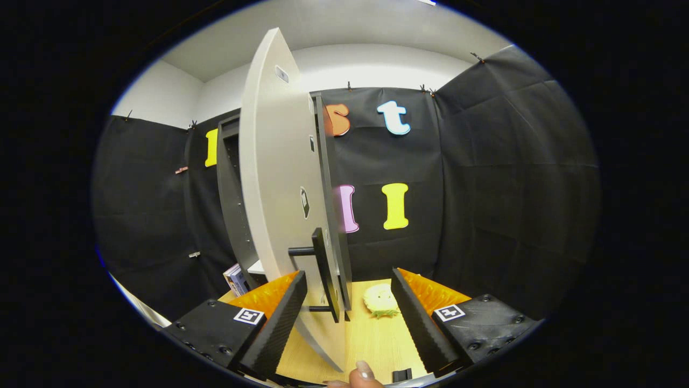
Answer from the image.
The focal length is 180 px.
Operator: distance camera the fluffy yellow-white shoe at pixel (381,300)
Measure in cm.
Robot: 60.1 centimetres
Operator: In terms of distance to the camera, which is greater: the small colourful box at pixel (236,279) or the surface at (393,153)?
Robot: The surface at (393,153)
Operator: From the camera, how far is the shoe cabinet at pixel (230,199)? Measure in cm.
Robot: 52.0 centimetres
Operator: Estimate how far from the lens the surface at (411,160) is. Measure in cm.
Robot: 92.3 centimetres
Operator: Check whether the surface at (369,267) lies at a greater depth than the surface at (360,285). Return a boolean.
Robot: True
